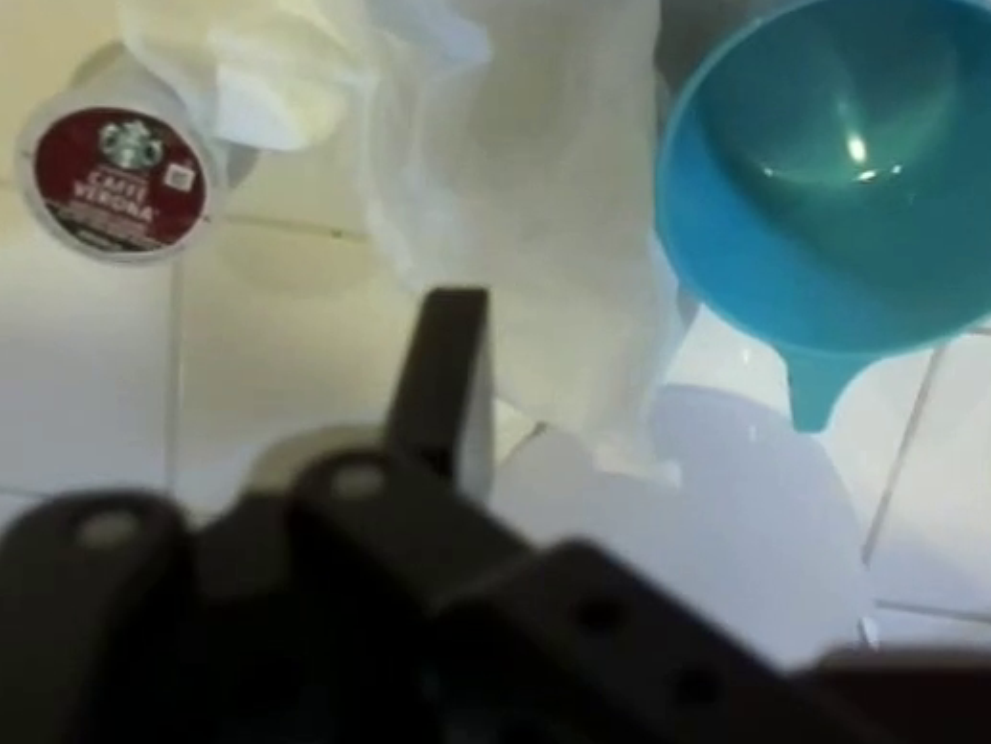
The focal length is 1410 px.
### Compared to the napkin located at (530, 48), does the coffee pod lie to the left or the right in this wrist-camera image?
Left.

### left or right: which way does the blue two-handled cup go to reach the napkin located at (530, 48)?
Left.

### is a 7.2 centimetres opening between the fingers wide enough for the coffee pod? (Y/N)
Y.

